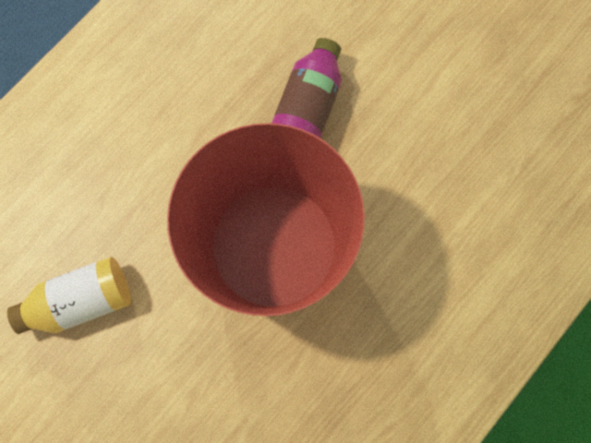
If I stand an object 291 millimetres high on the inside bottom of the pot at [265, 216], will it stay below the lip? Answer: No
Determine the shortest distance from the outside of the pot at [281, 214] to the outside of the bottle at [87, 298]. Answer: Approximately 87 millimetres
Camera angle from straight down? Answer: Approximately 12 degrees
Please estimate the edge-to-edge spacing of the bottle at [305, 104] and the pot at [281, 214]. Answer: Approximately 39 millimetres
